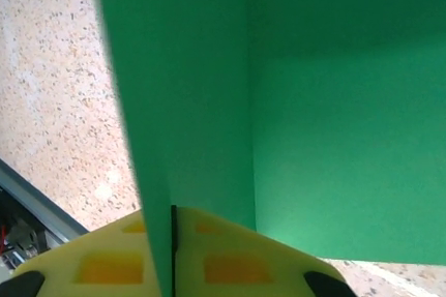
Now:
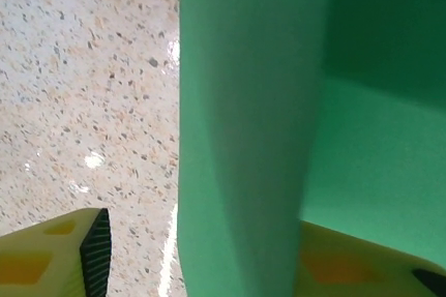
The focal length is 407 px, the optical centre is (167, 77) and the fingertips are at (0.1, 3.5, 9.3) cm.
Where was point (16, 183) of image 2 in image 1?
[98, 173]
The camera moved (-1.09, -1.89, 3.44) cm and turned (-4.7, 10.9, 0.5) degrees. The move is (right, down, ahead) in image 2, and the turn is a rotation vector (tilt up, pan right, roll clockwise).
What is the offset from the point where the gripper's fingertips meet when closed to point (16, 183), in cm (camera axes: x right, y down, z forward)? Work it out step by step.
Same point in image 1: (98, 173)
Lens distortion: small
Without the rotation = (98, 173) rotated by (4.7, -10.9, -0.5) degrees = (17, 143)
Parallax in y = 143 - 183 = -40 px
Pixels from centre = 143 - 77 = 66 px
Depth = (focal length * move down - pixels from centre * move ahead) / parallax = (407 * (-1.89) - 66 * 3.44) / (-40) = (-769.23 - 227.04) / (-40) = -996.27 / (-40) = 24.9 cm
Right of the camera = (x - centre x) * depth / focal length = (16 - 167) * 24.9 / 407 = -9.2 cm
Down from the camera = (y - centre y) * depth / focal length = (183 - 77) * 24.9 / 407 = 6.5 cm
From the fingertips = (right, down, depth) - fingertips = (-9.2, 6.5, 24.9) - (0.1, 3.5, 9.3) = (-9.3, 3.0, 15.6) cm
Is that point where the fingertips would close? no
